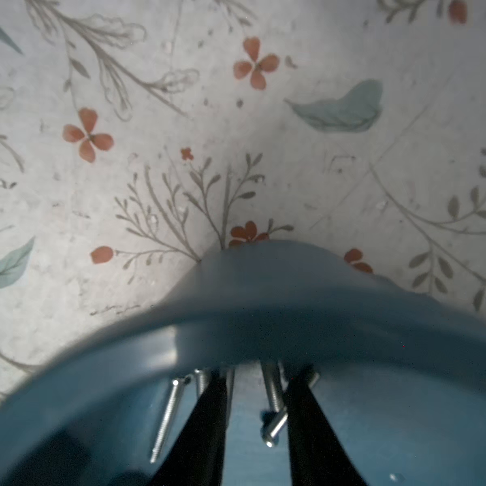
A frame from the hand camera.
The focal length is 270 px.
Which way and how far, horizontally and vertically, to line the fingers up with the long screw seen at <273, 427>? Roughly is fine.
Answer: 0 cm right, 2 cm down.
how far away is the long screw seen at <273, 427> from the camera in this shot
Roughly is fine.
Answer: Roughly 10 cm.
